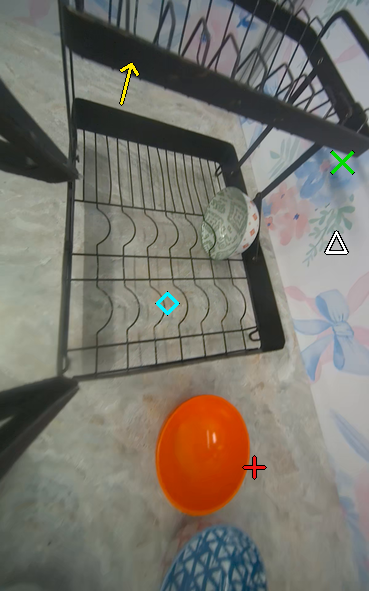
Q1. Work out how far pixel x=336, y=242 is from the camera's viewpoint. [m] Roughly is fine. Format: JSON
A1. {"result_m": 0.37}

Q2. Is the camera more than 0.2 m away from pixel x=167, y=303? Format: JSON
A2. {"result": true}

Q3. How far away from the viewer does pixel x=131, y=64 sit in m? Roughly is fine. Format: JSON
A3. {"result_m": 0.12}

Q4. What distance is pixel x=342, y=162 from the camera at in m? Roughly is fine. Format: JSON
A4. {"result_m": 0.37}

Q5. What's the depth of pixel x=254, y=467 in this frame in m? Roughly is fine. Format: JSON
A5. {"result_m": 0.31}

